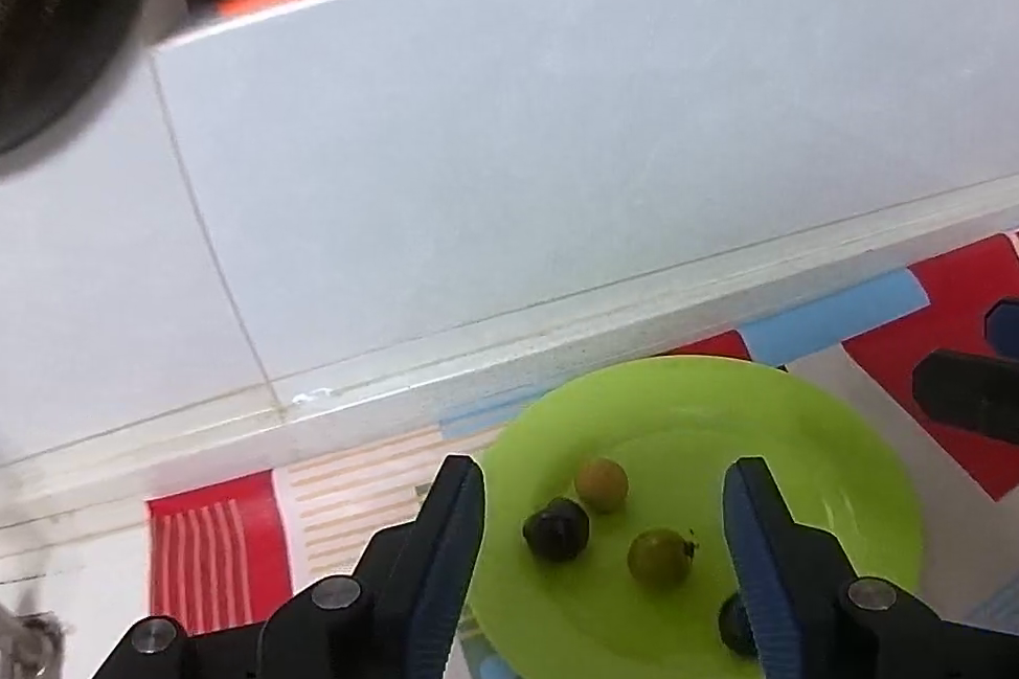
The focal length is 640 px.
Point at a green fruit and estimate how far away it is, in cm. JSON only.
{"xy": [656, 558], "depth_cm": 25.4}
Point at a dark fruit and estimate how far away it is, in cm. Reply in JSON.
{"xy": [557, 528], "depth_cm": 26.6}
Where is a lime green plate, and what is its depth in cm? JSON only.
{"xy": [842, 490], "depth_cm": 29.0}
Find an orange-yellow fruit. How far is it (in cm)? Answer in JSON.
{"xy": [602, 484], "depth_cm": 29.0}
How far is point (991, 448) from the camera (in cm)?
31.2
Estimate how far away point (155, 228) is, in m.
0.24
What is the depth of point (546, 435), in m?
0.32
